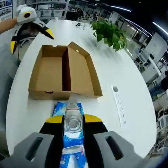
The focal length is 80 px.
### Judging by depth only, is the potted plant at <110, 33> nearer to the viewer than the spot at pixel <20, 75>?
no

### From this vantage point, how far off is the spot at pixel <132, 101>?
Around 44.7 centimetres.

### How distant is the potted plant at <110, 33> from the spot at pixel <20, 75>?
Straight line: 69.7 centimetres.

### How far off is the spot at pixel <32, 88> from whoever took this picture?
About 24.4 centimetres from the camera.

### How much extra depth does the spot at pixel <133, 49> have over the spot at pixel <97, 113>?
Roughly 314.0 centimetres farther from the camera.

